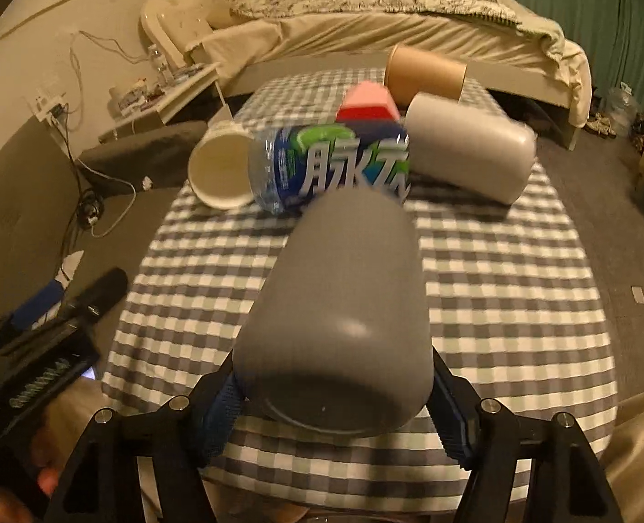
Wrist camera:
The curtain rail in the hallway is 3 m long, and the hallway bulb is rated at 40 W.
whats closer to the camera the spot at [217, 199] or the grey cup near [336, 314]
the grey cup near [336, 314]
depth of the spot at [245, 343]
3.4 inches
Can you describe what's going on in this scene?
A gripper with black jaws is holding a grey, rounded cup-like object above a table with a checked cloth. Several cup-like objects and a labelled bottle lie further back on the table. Behind it are a bed, a grey seat on the left and a small white surface with clutter on it.
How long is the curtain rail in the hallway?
The curtain rail in the hallway is 3 m long.
So how far away from us is the spot at [159, 141] in this picture?
23.2 inches
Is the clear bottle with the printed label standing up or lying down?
It is lying on its side.
